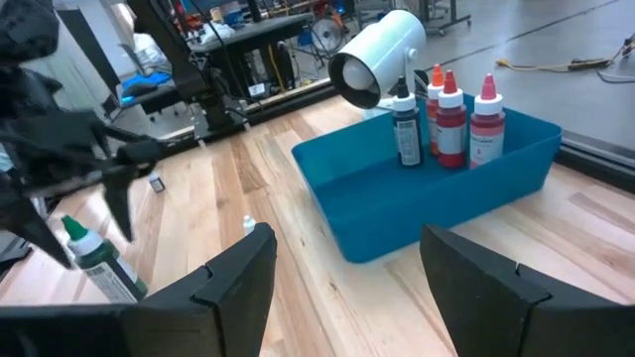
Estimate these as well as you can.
From the fingertips, how far forward (along the gripper axis) is the tray at (362, 188), in millimetres? Just the number.
303

Work out how far left or right the tray at (362, 188) is from the claw. [millimetres]
right by 48

